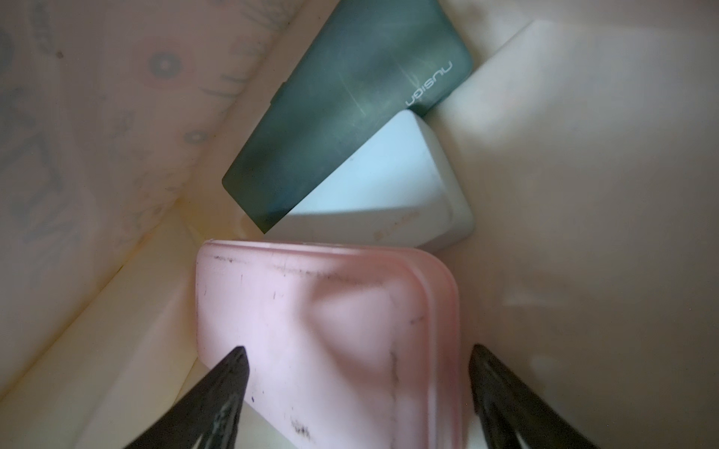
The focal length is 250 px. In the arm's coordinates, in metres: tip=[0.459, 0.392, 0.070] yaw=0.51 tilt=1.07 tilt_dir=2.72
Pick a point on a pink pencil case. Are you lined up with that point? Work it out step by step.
Pink pencil case: pixel (319, 323)
Going straight down, the gripper lands at: (356, 363)
Offset right in the image ≈ -0.008 m
Offset up in the image ≈ 0.014 m
Image right, in the arm's axes = (cos(yaw), sin(yaw)) = (cos(0.51), sin(0.51)) = (0.873, 0.488)
Image up, in the arm's axes = (-sin(yaw), cos(yaw)) = (-0.488, 0.873)
Move = offset right × image right + offset up × image up = -0.008 × (0.873, 0.488) + 0.014 × (-0.488, 0.873) = (-0.014, 0.008) m
Goal = tip + move = (0.459, 0.392) + (-0.014, 0.008) = (0.445, 0.400) m
Distance to move = √((-0.014)² + 0.008²) = 0.016 m
Lined up (within 0.02 m)? 0.016 < 0.02, so yes
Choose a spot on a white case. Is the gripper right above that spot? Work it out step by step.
White case: pixel (384, 186)
Going straight down, the gripper lands at: (356, 363)
Offset right in the image ≈ 0.006 m
Offset up in the image ≈ 0.071 m
Image right, in the arm's axes = (cos(yaw), sin(yaw)) = (cos(0.51), sin(0.51)) = (0.873, 0.488)
Image up, in the arm's axes = (-sin(yaw), cos(yaw)) = (-0.488, 0.873)
Move = offset right × image right + offset up × image up = 0.006 × (0.873, 0.488) + 0.071 × (-0.488, 0.873) = (-0.029, 0.065) m
Goal = tip + move = (0.459, 0.392) + (-0.029, 0.065) = (0.430, 0.457) m
Distance to move = √((-0.029)² + 0.065²) = 0.071 m
Lined up (within 0.02 m)? 0.071 ≥ 0.02, so no
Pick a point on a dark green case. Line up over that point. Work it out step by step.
Dark green case: pixel (342, 116)
Going straight down, the gripper lands at: (356, 363)
Offset right in the image ≈ -0.009 m
Offset up in the image ≈ 0.111 m
Image right, in the arm's axes = (cos(yaw), sin(yaw)) = (cos(0.51), sin(0.51)) = (0.873, 0.488)
Image up, in the arm's axes = (-sin(yaw), cos(yaw)) = (-0.488, 0.873)
Move = offset right × image right + offset up × image up = -0.009 × (0.873, 0.488) + 0.111 × (-0.488, 0.873) = (-0.062, 0.093) m
Goal = tip + move = (0.459, 0.392) + (-0.062, 0.093) = (0.397, 0.485) m
Distance to move = √((-0.062)² + 0.093²) = 0.112 m
Lined up to begin with (within 0.02 m)? 0.112 ≥ 0.02, so no
